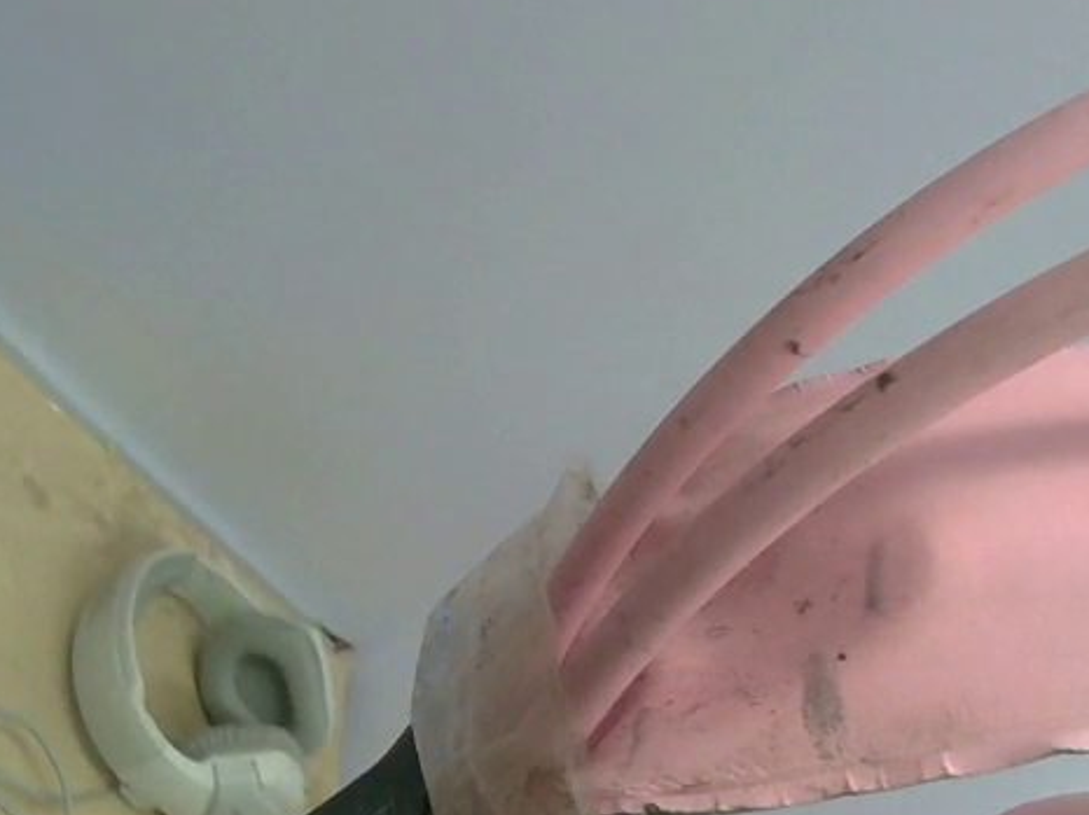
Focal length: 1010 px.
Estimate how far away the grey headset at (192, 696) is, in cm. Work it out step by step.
Physical size ~ 17.3 cm
Opposite edges: (78, 628), (305, 763)
Size in pixels = sqrt((305 - 78)**2 + (763 - 628)**2) = 264 px
Distance from the camera = focal length * physical size / size in pixels = 1010 * 17.3 / 264 = 66.2 cm
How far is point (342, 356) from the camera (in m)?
0.692
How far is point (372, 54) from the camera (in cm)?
51.9
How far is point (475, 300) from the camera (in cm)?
66.0
